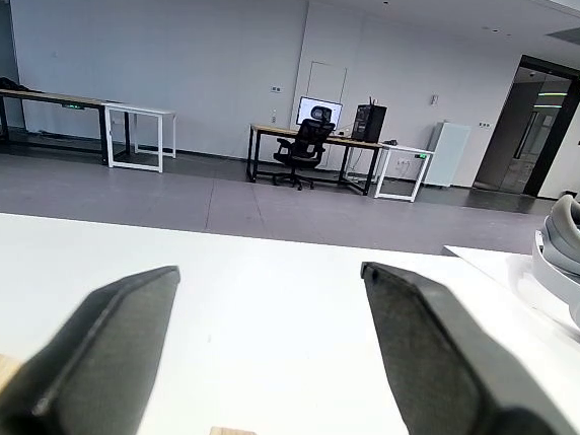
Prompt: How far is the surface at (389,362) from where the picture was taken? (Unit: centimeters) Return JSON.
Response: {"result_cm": 8.0}

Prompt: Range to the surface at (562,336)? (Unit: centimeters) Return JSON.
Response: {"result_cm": 29.7}

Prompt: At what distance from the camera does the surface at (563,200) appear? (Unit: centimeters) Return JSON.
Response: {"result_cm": 41.7}

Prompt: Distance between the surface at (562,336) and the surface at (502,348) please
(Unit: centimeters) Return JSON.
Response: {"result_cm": 33.9}

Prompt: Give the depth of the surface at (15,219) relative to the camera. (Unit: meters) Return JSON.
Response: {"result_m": 0.347}

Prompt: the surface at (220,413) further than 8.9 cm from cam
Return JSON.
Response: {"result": true}

